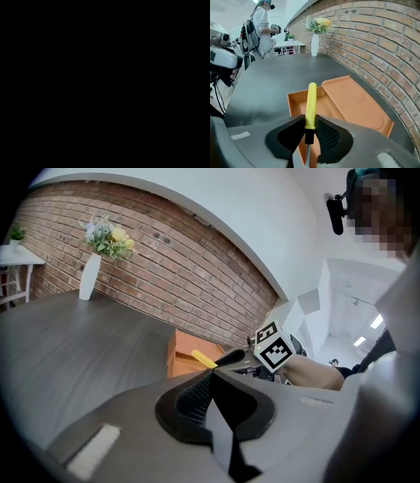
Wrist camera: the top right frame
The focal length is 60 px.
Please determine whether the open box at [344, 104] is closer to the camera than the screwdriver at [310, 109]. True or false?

False.

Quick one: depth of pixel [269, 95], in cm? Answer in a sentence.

The z-distance from the camera to pixel [269, 95] is 23.6 cm.

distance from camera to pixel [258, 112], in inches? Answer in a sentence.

In camera coordinates, pixel [258, 112] has a depth of 6.9 in.

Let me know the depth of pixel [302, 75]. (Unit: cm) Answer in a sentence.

The estimated depth of pixel [302, 75] from the camera is 35.8 cm.

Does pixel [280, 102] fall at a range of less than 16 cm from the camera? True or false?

False.

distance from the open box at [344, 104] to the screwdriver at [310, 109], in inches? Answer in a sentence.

As the crow flies, the open box at [344, 104] to the screwdriver at [310, 109] is 4.1 in.

